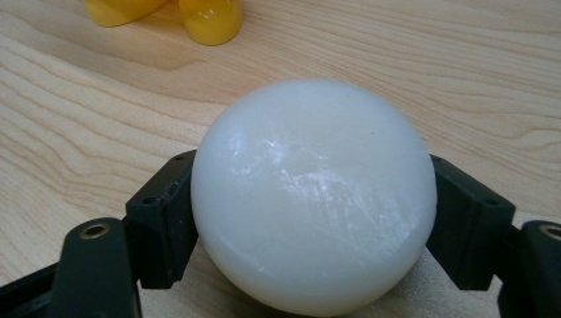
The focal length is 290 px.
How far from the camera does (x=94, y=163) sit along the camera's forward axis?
11.7cm

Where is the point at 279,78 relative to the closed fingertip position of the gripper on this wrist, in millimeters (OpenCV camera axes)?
(-9, -44, 24)

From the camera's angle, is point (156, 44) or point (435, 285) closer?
point (435, 285)

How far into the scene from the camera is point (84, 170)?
0.12m

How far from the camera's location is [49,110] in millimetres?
131

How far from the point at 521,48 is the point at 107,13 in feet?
0.70

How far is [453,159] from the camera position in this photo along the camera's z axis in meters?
0.11

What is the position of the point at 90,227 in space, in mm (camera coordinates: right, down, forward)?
(-42, 15, 63)

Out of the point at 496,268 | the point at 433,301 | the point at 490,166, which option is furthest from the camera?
the point at 490,166

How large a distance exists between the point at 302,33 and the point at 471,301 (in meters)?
0.14

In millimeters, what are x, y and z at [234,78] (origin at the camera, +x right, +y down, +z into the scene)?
(-21, -38, 137)

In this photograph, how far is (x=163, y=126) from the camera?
12.4 centimetres

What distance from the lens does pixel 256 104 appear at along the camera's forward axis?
0.08 m

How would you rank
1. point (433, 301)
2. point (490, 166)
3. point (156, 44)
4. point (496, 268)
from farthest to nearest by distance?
1. point (156, 44)
2. point (490, 166)
3. point (433, 301)
4. point (496, 268)

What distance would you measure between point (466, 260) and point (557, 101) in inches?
4.23

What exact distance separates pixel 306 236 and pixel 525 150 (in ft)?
0.36

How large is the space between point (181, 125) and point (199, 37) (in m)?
0.05

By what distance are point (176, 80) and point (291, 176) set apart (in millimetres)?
97

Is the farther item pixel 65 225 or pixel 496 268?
pixel 65 225

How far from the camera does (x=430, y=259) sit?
0.295ft

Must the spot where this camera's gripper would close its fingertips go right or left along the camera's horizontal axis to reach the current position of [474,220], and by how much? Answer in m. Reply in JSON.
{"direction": "right", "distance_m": 0.037}

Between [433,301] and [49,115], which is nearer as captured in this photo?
[433,301]

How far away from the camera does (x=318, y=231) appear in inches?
2.45

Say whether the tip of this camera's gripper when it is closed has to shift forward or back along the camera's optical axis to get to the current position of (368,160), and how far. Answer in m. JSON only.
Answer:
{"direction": "back", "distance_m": 0.043}

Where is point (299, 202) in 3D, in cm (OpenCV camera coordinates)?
(0.4, 1.0, 6.5)

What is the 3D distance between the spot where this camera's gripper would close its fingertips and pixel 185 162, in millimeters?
46

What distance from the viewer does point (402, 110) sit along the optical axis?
0.410ft
